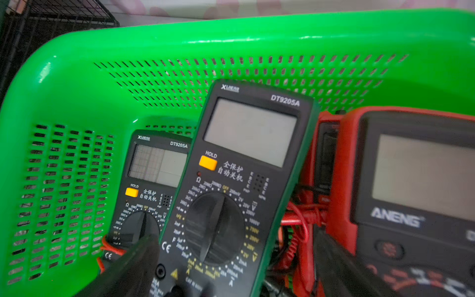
For the red meter at (411,180), what's the left/right correction for the gripper? A rough figure will do. -> 93 mm right
Sideways adjustment for the multimeter at (239,180)? A rough figure will do. -> 2 mm right
How far is the red meter at (411,180) from the tool's pointing line, up or down, in the wrist camera image? A rough figure will do. -> 35 mm up
How should the TCP move vertically in its camera image, up or down, to point straight at the multimeter at (239,180)? -> Up
After going 20 mm forward, am I still short of the multimeter at (239,180)? -> Yes
